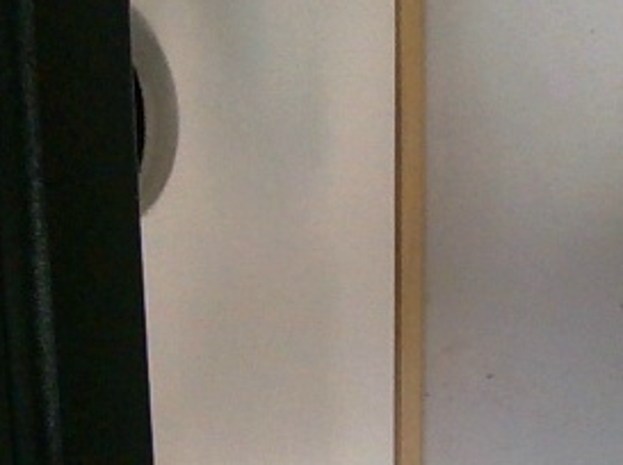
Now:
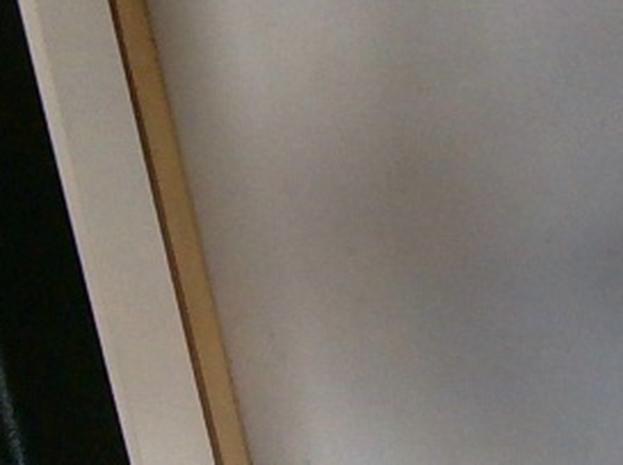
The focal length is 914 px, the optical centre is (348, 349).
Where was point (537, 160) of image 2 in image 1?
out of view
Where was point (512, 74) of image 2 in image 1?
out of view
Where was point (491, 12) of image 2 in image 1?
out of view
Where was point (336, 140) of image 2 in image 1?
out of view
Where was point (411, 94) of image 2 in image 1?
out of view
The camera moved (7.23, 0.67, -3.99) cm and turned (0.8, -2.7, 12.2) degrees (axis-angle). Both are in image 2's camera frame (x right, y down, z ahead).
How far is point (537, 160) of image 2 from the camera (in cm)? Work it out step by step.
In image 1: out of view, so can't triangulate
Depth by eye: about 21.9 cm
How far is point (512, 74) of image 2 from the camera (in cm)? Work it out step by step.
In image 1: out of view, so can't triangulate
Depth by eye: about 21.7 cm
